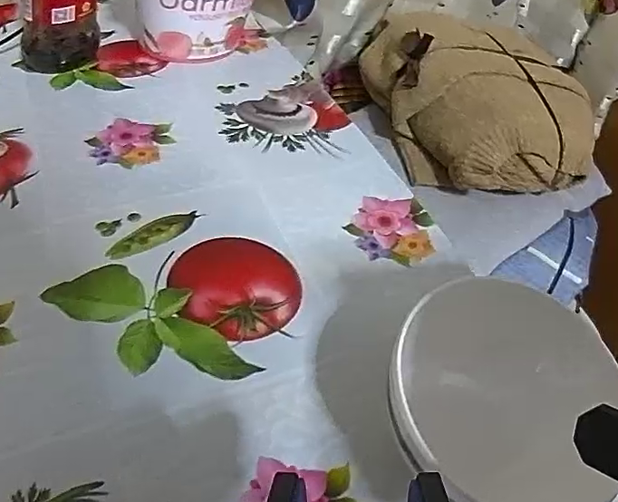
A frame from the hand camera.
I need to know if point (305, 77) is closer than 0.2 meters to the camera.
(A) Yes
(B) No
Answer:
B
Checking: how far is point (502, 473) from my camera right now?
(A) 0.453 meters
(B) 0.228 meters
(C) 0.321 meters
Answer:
B
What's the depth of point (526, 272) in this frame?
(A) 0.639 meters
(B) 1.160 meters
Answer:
A
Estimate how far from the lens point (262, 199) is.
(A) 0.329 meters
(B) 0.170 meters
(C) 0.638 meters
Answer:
A
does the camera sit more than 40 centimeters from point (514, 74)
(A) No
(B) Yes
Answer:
B
